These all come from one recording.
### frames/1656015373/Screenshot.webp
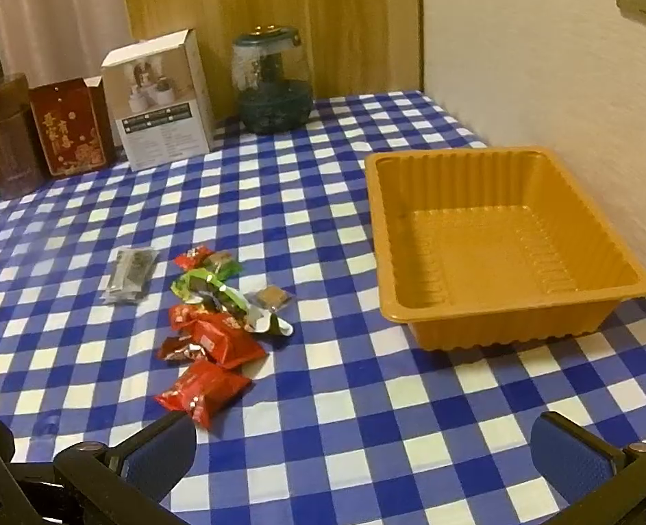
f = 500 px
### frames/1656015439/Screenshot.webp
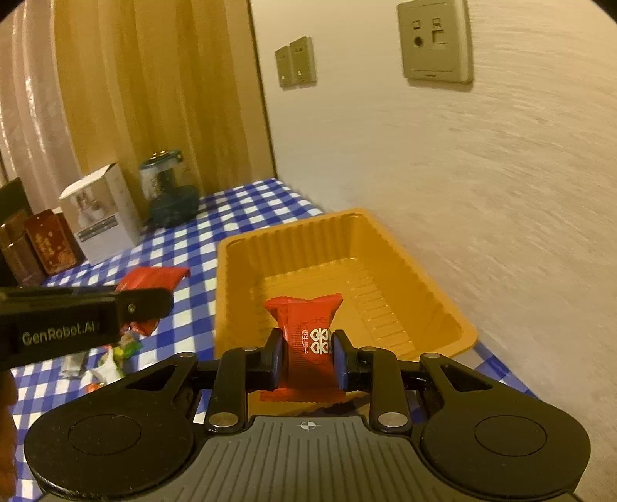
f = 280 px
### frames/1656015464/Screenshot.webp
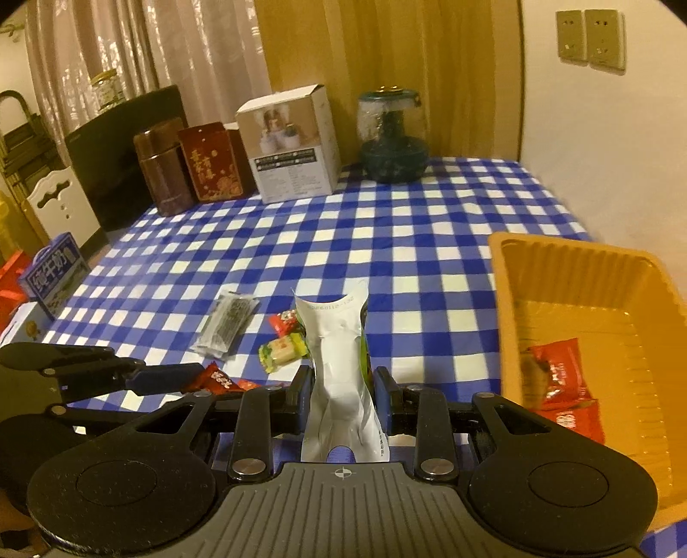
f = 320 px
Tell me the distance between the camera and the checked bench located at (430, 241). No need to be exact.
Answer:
about 400 mm
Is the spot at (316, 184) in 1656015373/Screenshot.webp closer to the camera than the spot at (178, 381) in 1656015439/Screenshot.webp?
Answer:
no
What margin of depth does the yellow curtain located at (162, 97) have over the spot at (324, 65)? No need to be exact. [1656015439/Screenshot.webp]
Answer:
about 180 mm
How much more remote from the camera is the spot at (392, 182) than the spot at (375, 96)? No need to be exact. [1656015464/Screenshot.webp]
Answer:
about 86 mm
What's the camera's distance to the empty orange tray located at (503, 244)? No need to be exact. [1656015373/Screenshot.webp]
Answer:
about 508 mm
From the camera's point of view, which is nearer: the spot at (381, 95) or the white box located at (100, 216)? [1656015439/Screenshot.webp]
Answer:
the spot at (381, 95)
